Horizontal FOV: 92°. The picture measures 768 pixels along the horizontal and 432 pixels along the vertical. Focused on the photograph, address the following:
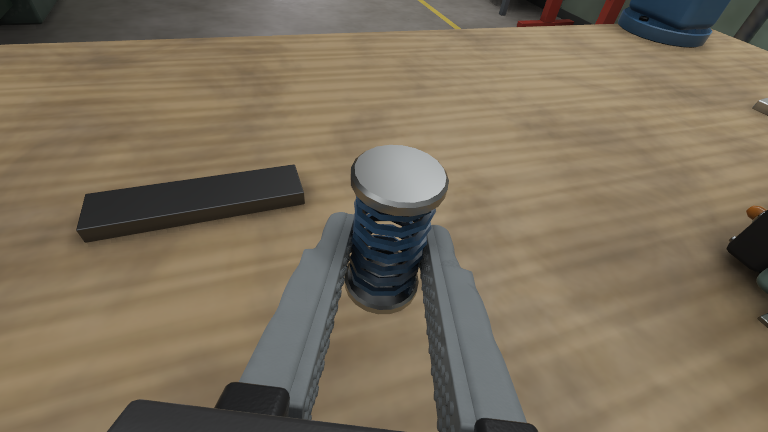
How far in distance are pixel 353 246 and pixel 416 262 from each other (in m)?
0.026

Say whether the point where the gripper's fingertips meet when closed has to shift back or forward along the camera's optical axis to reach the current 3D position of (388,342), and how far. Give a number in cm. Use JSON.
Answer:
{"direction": "forward", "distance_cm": 6.9}

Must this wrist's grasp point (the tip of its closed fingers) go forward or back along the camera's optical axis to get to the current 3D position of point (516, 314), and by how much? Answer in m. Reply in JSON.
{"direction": "forward", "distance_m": 0.092}

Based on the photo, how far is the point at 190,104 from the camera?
0.413m

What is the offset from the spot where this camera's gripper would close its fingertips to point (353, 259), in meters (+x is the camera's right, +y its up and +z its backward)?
(-0.014, -0.009, 0.012)

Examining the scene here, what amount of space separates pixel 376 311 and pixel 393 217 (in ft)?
0.179

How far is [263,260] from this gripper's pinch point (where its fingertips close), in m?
0.140

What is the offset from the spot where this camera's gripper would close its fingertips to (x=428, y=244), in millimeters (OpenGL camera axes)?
(16, -2, 22)

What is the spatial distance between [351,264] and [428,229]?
0.039 meters

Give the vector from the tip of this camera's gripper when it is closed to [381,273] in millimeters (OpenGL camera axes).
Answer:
(-3, -13, 25)

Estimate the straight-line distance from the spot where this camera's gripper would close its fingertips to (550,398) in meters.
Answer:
0.150

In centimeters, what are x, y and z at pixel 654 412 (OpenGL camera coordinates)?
(16.2, -11.7, -22.1)

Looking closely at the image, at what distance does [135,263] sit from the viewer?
0.261 metres

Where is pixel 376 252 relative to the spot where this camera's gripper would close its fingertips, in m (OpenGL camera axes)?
(-0.004, -0.005, 0.029)

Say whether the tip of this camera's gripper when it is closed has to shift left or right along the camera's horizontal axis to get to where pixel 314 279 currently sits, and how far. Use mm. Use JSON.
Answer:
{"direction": "left", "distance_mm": 22}

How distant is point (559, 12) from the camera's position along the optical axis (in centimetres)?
366.8

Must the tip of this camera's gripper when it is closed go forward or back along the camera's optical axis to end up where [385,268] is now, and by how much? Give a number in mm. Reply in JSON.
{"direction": "back", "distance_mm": 25}

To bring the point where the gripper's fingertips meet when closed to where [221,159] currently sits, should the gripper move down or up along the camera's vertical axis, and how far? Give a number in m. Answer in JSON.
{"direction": "up", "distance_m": 0.062}

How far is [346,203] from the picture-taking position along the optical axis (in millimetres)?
324

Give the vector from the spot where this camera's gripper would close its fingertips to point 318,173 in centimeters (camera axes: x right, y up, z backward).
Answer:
(-6.3, 4.9, -18.1)
